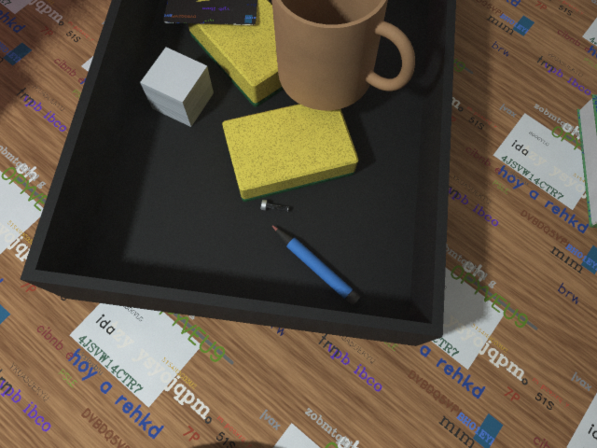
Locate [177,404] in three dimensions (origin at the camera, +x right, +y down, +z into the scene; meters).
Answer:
(-0.096, 0.144, 0.397)

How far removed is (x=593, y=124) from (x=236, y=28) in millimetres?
355

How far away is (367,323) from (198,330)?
0.497ft

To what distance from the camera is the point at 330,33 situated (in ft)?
1.13

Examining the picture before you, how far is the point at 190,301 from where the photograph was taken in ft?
1.14

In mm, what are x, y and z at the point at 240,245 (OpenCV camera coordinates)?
(-51, 19, 437)

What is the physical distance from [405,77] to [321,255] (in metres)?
0.17

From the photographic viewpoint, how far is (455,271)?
1.437ft

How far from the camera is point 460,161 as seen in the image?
47.4cm

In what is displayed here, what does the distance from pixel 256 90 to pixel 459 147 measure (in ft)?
0.67

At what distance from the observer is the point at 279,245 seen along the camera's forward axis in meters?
0.44

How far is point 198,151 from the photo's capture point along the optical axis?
1.529 ft

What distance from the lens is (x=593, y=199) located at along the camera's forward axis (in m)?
0.46

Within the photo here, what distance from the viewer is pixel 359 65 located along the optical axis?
1.282 ft

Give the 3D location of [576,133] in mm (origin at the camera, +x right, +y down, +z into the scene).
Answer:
(280, -91, 487)

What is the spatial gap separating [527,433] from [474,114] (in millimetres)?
297

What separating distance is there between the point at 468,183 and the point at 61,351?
15.30 inches

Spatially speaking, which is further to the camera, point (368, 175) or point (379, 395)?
point (368, 175)

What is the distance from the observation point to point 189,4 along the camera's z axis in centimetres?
47.4
